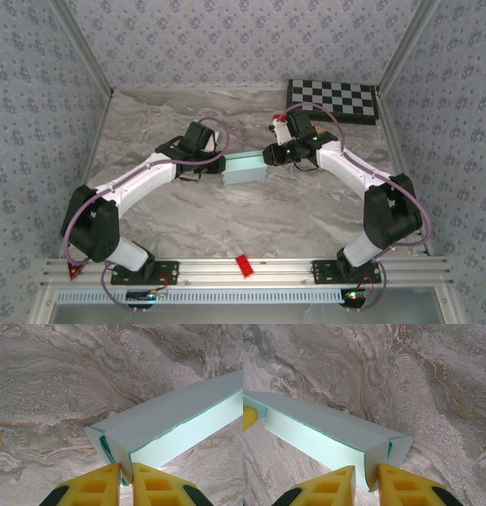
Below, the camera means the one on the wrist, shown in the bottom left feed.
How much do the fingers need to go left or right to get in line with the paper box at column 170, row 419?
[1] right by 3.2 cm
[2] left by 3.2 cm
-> 1
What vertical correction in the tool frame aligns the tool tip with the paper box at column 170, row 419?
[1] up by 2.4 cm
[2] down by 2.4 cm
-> 1
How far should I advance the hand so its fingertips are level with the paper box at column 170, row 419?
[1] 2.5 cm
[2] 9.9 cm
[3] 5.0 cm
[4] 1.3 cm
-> 1
